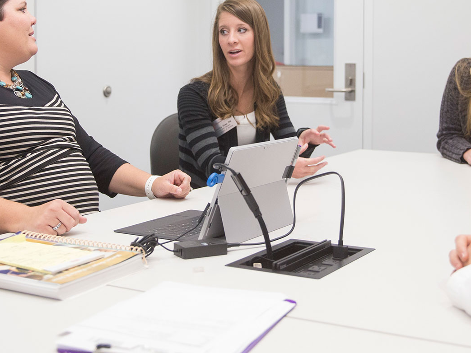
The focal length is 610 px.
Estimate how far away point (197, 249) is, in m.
1.225
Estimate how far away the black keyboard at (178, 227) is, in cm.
142.4
